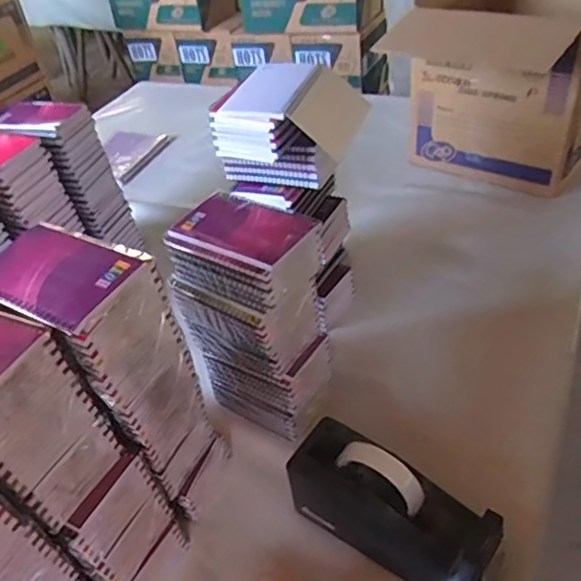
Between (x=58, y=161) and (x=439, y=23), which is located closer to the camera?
(x=58, y=161)

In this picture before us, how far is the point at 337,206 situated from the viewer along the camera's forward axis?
2.555 feet

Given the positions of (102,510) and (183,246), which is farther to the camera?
(183,246)

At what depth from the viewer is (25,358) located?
1.262 ft

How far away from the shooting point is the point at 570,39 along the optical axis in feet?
2.58

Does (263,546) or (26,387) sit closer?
(26,387)

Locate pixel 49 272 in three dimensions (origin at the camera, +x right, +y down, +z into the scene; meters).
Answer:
(-0.187, -0.014, 0.433)

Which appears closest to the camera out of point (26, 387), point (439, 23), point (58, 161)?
point (26, 387)

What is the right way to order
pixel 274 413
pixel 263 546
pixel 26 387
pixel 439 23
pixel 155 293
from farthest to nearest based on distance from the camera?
pixel 439 23, pixel 274 413, pixel 263 546, pixel 155 293, pixel 26 387

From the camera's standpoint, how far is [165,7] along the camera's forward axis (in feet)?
6.64

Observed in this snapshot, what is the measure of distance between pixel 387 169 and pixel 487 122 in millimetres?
186

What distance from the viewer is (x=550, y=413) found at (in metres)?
0.69

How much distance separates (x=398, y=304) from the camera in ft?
2.91

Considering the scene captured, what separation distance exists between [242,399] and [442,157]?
631 millimetres

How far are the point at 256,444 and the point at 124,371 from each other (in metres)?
0.28

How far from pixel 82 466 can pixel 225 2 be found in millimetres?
2006

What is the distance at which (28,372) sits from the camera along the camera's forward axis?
1.278 feet

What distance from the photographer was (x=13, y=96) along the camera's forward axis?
1.81 meters

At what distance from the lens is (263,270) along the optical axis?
512 mm

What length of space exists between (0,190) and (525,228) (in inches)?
31.17

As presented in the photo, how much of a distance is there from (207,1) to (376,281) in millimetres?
1545

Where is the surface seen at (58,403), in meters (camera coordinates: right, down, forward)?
(-0.180, 0.088, 0.432)

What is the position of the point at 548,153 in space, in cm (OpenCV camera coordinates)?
(42.4, -22.5, 97.4)
